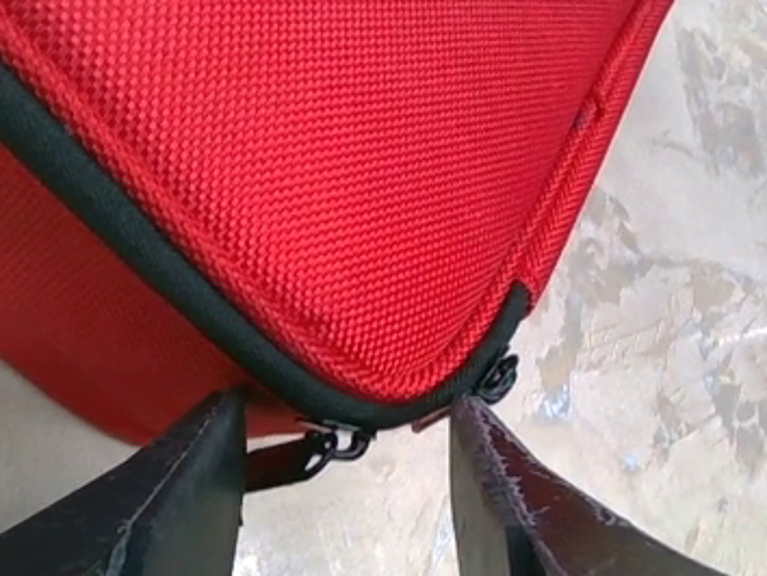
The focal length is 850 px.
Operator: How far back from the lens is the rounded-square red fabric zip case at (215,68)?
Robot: Maybe 0.122 m.
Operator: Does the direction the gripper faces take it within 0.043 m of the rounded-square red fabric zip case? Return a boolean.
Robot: False
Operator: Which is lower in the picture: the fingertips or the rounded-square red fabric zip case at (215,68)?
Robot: In the picture, the fingertips appear lower than the rounded-square red fabric zip case at (215,68).
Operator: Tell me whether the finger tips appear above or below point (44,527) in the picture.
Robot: The finger tips appear above point (44,527) in the picture.
